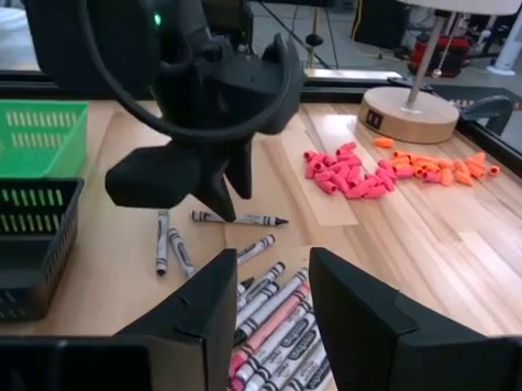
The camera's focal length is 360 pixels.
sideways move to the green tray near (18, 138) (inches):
10.6 to the left
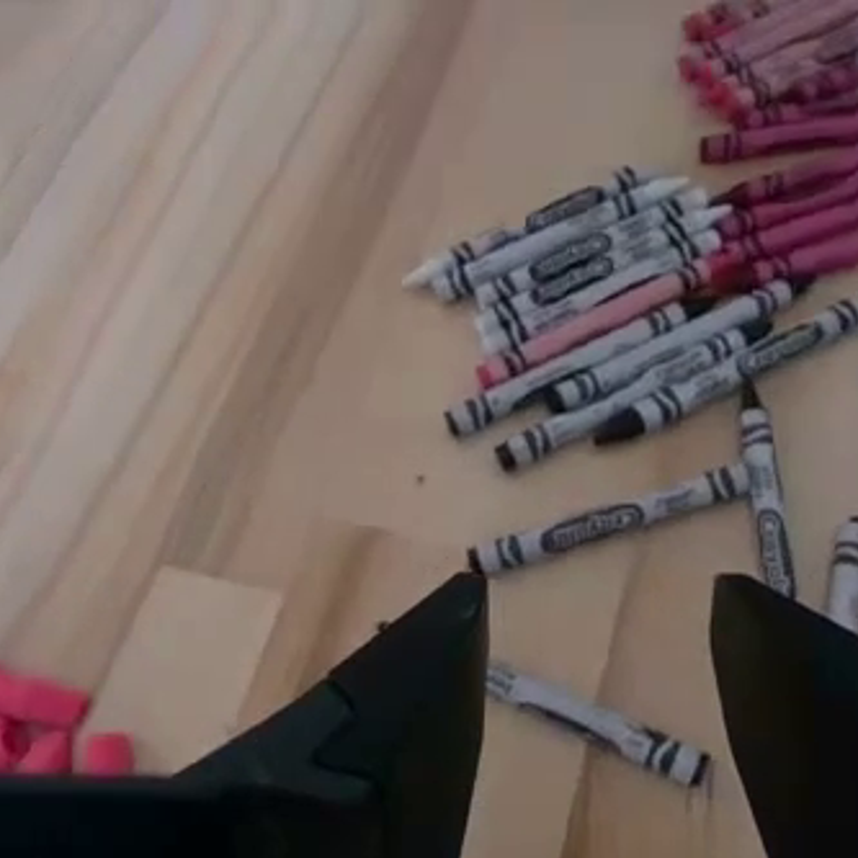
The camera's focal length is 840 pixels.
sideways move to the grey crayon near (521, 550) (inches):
0.5 to the left
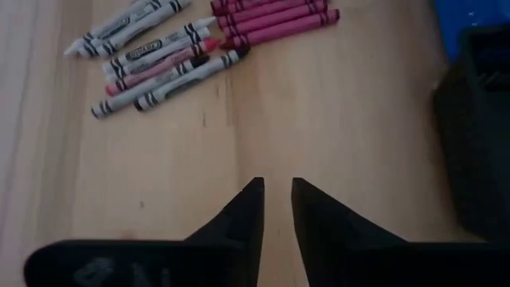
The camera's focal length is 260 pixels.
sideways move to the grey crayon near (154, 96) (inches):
3.2 to the left
